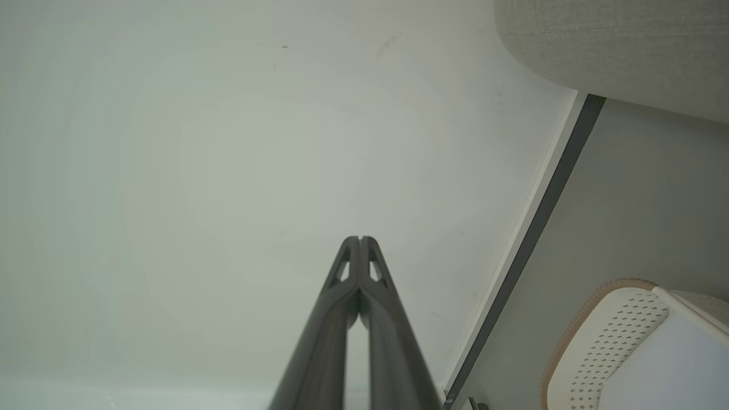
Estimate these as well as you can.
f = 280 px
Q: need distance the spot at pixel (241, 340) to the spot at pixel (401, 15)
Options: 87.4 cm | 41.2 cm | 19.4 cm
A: 87.4 cm
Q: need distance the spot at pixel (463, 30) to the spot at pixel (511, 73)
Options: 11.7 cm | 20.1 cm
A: 11.7 cm
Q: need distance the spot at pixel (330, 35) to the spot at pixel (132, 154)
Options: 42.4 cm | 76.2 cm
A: 42.4 cm
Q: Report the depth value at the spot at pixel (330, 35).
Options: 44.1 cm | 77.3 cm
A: 44.1 cm
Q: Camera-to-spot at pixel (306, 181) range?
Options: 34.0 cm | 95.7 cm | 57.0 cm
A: 57.0 cm
